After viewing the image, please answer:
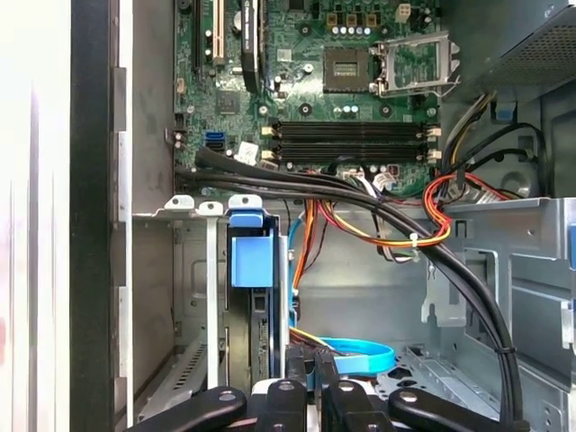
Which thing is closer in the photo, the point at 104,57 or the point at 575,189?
the point at 104,57

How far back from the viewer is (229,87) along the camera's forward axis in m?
0.328

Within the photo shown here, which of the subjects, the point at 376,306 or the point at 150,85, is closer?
the point at 150,85

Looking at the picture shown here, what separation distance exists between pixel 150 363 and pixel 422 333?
0.249m

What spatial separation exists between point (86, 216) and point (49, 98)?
248 millimetres

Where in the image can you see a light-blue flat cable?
[360, 355]

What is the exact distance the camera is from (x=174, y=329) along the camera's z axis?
32.2cm

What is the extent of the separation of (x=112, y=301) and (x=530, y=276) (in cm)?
23.6

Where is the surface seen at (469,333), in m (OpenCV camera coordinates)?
(0.147, 0.092, 0.286)

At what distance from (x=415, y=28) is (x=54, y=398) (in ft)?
1.621

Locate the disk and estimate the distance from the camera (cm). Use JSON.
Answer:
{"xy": [252, 269], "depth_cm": 18.6}

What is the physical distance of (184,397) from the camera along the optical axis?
0.217 m

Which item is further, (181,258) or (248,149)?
(181,258)

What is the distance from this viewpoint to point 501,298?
0.785 feet

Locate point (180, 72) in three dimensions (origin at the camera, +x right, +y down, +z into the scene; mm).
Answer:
(-99, -136, 326)

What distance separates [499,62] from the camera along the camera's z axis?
0.260 m

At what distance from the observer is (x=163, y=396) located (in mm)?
219

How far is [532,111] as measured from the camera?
13.60 inches

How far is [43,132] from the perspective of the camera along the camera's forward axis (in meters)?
0.339
